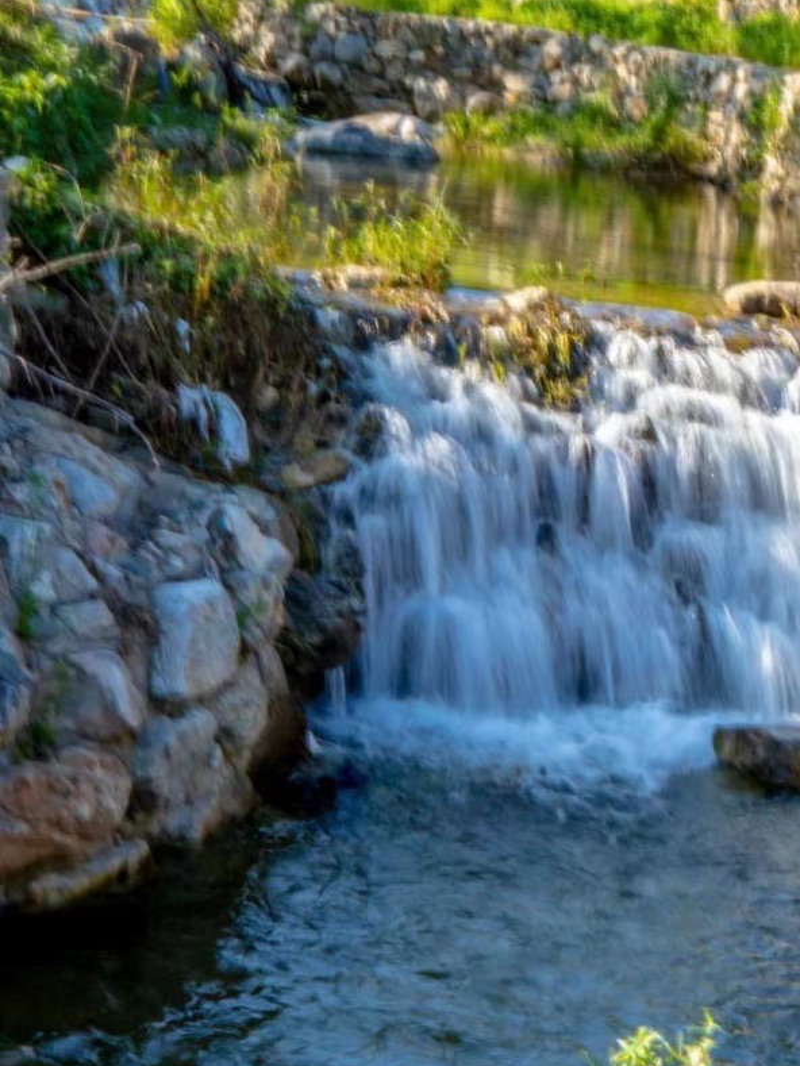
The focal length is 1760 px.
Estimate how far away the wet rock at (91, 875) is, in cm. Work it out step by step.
Edges: (18, 905), (151, 852)
Real span ≈ 42.6 cm
Span in the image = √((151 - 18)² + (905 - 852)²) = 143 px
Distance = focal length · real span / span in the image = 1760 · 42.6 / 143 = 524.3 cm
